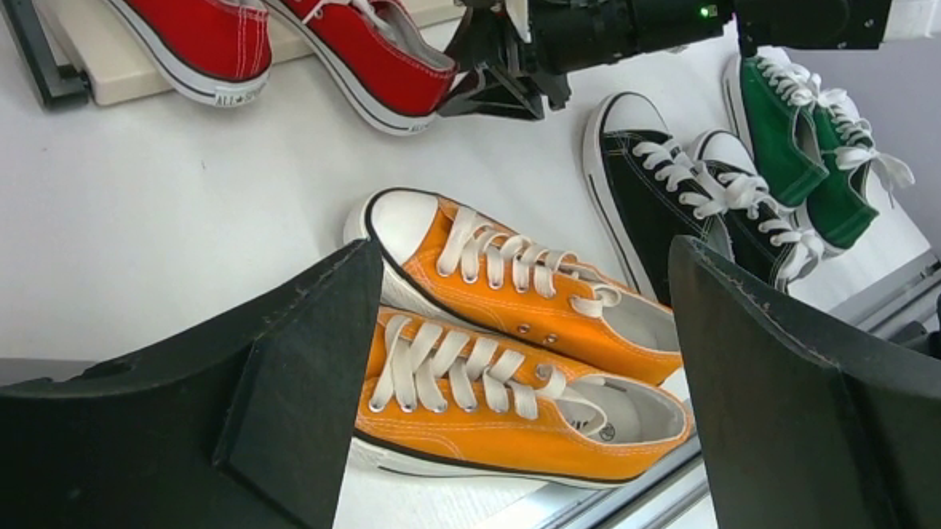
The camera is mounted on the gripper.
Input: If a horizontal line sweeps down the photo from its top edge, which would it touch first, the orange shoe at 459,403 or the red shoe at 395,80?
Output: The red shoe
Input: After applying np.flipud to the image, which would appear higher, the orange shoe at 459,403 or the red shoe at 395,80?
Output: The orange shoe
